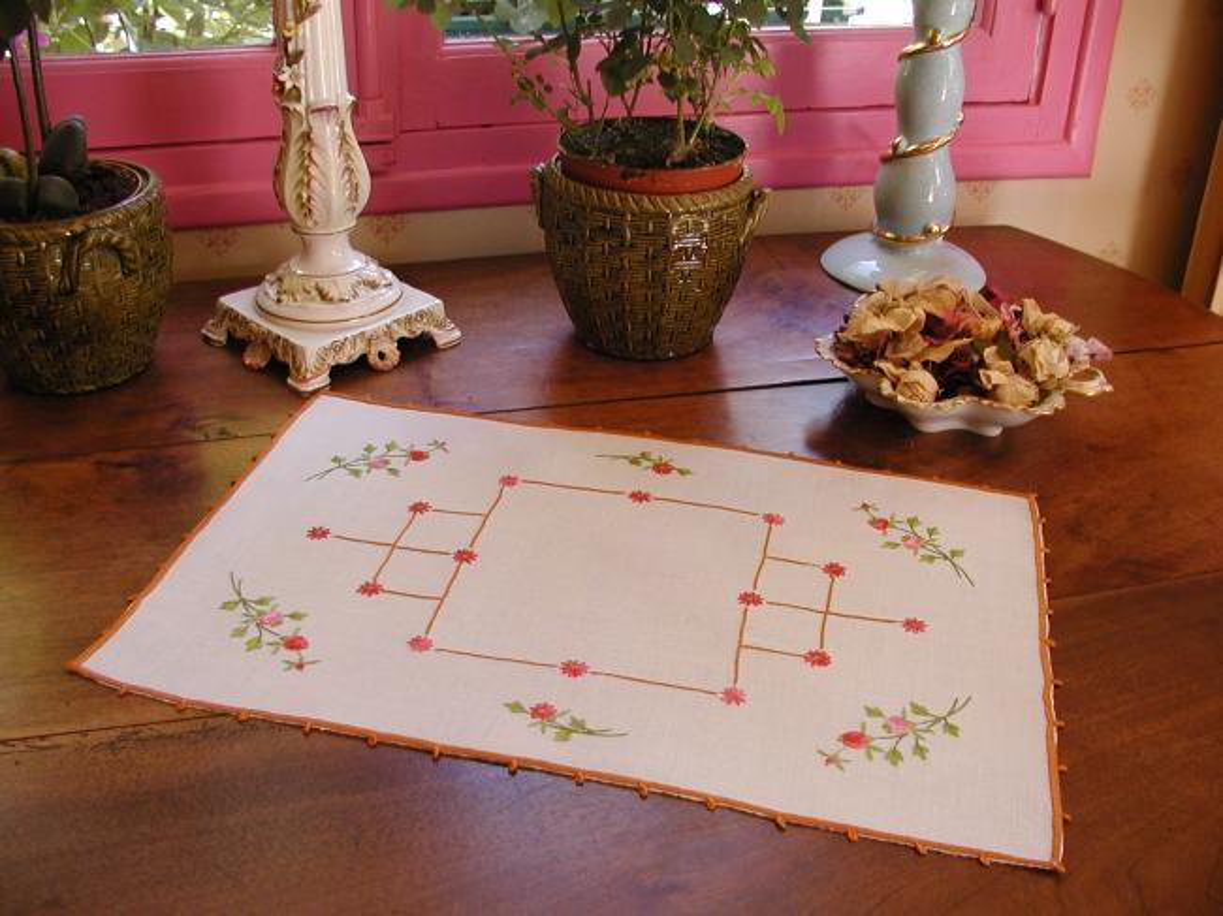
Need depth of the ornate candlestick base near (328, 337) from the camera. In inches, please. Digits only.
51.7

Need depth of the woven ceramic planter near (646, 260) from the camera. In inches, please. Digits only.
50.8

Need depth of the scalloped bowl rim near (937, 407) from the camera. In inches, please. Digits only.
48.9

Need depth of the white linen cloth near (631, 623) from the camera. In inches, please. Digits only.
42.6

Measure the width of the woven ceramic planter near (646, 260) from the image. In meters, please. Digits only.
0.130

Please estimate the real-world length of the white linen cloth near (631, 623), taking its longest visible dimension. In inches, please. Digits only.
19.3

